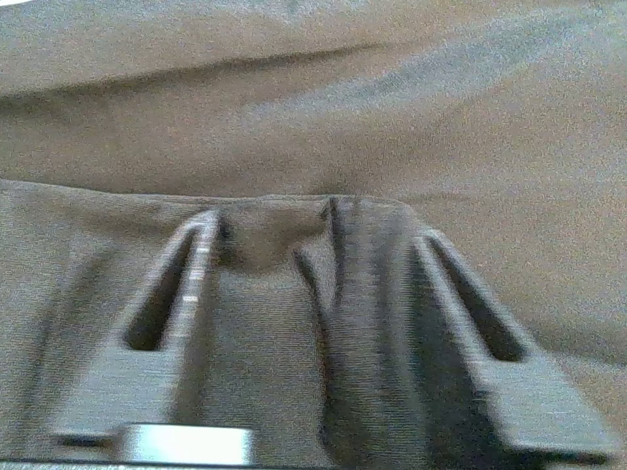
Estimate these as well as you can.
The garment located at (272, 326) appears at a camera distance of 12.8 cm.
Of the spot at (298, 341) and the spot at (575, 188), the camera is farther from the spot at (575, 188).
Measured from the camera, the spot at (554, 158) is 16.1 cm away.
The z-distance from the camera to the spot at (530, 398) is 8.0 cm.
Between the spot at (242, 85) and the garment located at (272, 326), the distance is 8.0 cm.
